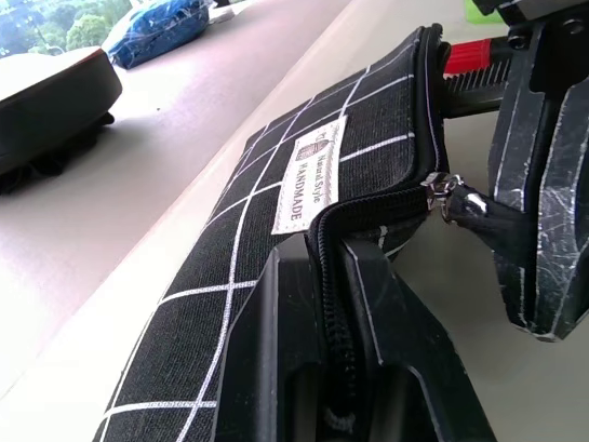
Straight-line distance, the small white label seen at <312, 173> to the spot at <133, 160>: 24cm.
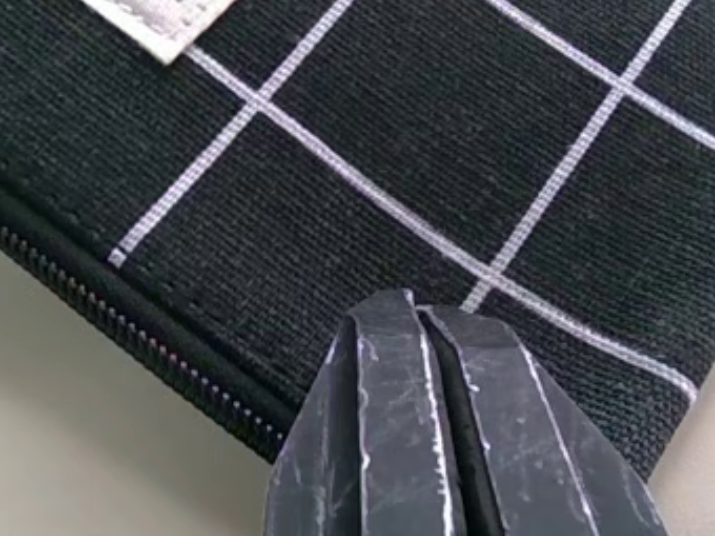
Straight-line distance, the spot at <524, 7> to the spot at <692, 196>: 4cm.
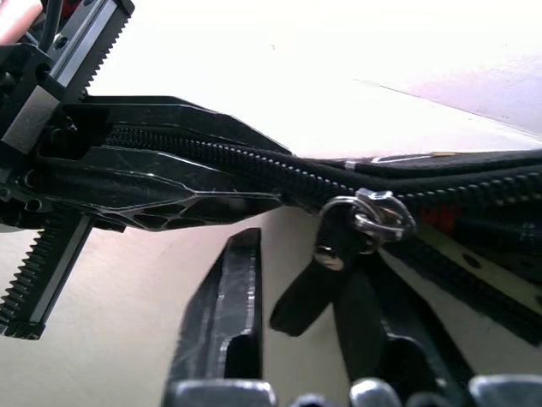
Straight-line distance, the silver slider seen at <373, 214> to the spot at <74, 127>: 9cm.
